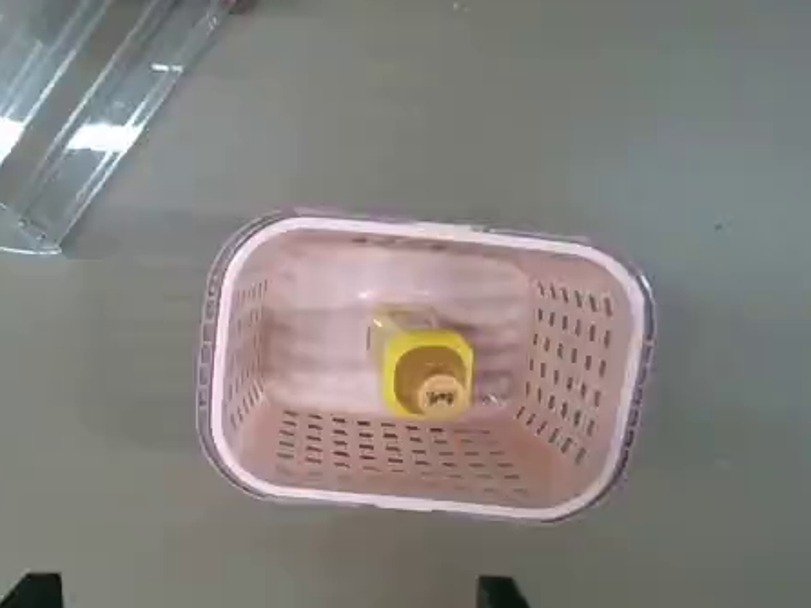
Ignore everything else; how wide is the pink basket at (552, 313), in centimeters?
roughly 19.9 cm
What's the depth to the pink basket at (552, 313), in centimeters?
roughly 58.8 cm
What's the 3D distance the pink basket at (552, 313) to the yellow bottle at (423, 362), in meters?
roughly 0.192 m
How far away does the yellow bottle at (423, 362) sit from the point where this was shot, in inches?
roughly 17.8 in
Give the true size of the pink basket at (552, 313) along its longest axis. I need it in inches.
roughly 11.6 in
